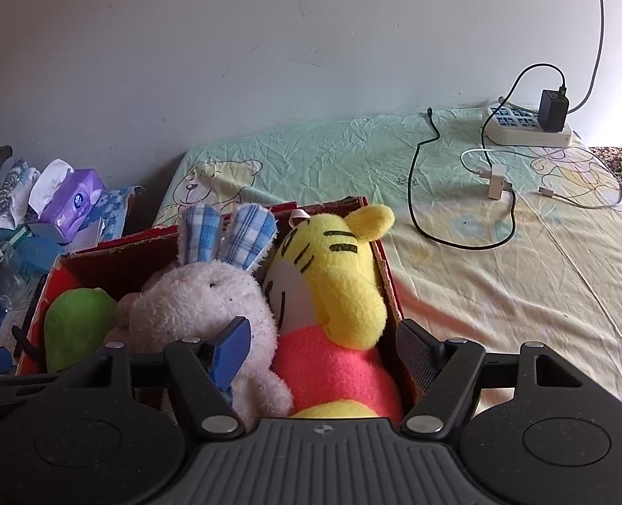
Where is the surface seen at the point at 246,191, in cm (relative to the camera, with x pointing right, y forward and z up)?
(-9.4, 50.1, 8.8)

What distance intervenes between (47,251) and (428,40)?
0.764 m

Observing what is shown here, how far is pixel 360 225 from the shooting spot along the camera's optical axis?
218mm

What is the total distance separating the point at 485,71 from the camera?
0.558m

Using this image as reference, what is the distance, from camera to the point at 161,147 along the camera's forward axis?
64.7cm

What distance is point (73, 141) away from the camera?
0.606 metres

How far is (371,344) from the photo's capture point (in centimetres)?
18.2

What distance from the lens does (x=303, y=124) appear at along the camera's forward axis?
25.10 inches

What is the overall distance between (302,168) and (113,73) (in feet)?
1.362

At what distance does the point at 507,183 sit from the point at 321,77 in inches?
14.43

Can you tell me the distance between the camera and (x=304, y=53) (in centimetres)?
53.5

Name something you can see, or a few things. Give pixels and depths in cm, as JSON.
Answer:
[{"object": "tissue pack", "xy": [72, 200], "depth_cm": 52.8}, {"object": "pale bedsheet", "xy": [538, 289], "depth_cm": 32.1}]

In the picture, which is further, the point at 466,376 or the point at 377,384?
the point at 377,384

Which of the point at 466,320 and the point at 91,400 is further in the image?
the point at 466,320

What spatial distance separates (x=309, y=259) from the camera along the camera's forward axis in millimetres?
204

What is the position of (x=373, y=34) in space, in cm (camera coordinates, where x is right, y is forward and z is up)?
(10.4, 51.4, 37.7)

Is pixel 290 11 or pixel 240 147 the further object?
pixel 240 147

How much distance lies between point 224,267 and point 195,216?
0.055 meters
